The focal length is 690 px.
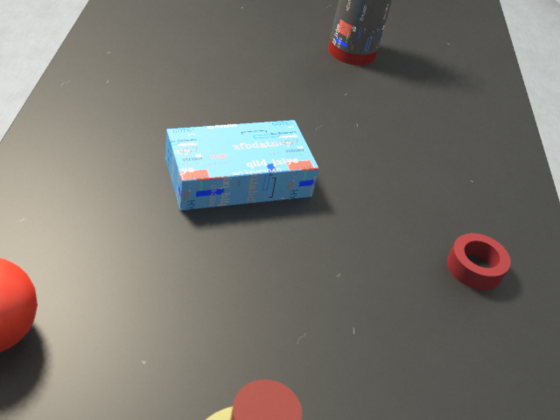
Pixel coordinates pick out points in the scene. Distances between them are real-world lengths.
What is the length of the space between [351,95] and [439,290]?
284 mm

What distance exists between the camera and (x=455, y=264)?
1.994 feet

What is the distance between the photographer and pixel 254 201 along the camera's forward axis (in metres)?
0.640

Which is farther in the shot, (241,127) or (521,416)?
(241,127)

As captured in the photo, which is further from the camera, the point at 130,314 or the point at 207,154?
the point at 207,154

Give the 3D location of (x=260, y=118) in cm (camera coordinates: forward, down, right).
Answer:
(73.7, -9.8, -2.1)

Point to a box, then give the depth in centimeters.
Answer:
(239, 164), 62.1 centimeters

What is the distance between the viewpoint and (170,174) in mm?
649

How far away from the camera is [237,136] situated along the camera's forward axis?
2.127 feet

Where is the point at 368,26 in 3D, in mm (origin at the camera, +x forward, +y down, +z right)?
(806, -214, 104)

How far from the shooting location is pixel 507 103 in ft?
2.725

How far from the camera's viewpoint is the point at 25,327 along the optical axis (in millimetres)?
473

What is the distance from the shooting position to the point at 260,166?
0.623 metres

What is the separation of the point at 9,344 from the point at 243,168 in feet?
0.824

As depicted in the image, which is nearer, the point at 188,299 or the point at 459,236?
the point at 188,299

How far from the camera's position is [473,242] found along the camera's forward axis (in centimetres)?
62.5

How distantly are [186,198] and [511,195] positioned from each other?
0.332 m

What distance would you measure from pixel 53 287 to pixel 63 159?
0.155m
